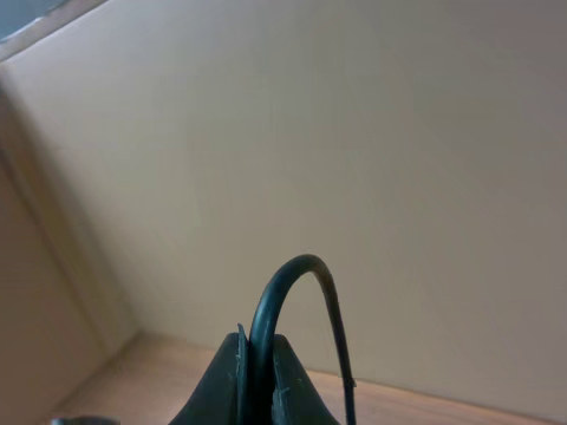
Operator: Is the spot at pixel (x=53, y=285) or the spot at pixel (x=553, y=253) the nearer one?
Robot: the spot at pixel (x=553, y=253)
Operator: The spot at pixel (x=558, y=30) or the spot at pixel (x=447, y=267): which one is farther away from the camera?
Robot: the spot at pixel (x=447, y=267)
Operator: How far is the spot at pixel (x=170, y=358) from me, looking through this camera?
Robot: roughly 93.2 centimetres
